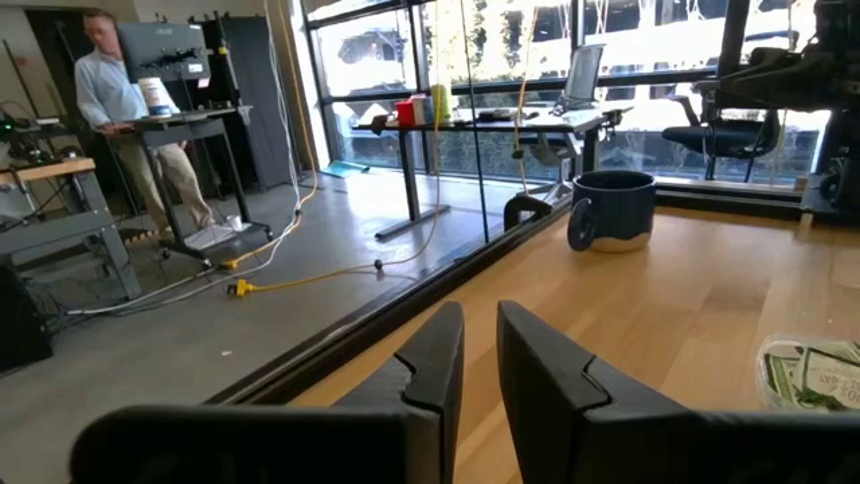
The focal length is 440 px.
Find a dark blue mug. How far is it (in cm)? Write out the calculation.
Position in the image: (610, 223)
Endpoints: (572, 209), (653, 213)
Size in the image = √((653 - 572)² + (213 - 209)²) = 81 px
Physical size ≈ 10.8 cm
Depth = focal length · physical size / size in the image = 440 · 10.8 / 81 = 58.7 cm
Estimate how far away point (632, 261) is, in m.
0.548
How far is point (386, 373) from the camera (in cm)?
6.8
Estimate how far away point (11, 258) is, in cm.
209.0
